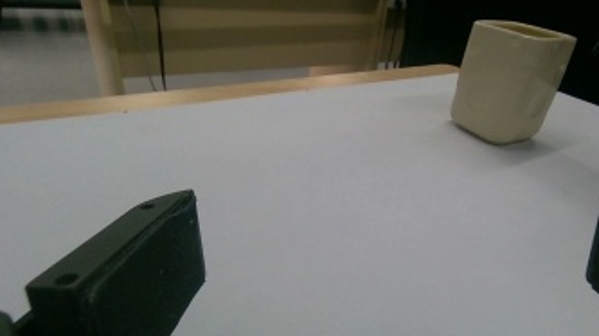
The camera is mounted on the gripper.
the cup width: 9.8 cm.
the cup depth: 36.9 cm.
